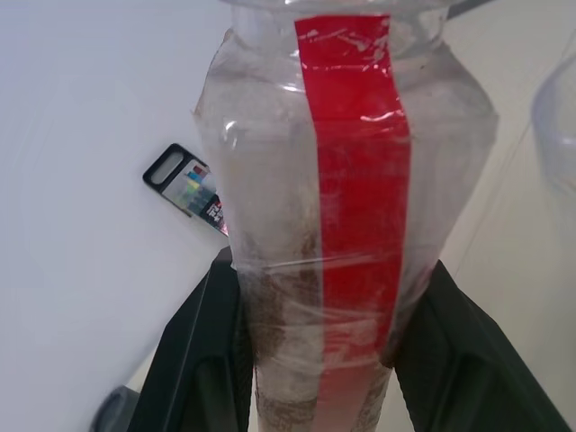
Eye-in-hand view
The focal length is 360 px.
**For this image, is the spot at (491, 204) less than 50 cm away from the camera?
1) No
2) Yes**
2)

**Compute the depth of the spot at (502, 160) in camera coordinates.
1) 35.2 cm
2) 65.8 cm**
1)

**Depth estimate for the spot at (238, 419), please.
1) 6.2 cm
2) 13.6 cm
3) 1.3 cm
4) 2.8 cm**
1)

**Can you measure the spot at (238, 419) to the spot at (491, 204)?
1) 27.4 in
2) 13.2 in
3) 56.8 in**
2)

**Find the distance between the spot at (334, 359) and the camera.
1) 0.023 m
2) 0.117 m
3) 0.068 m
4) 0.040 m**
3)

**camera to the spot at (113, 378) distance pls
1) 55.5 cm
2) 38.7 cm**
1)

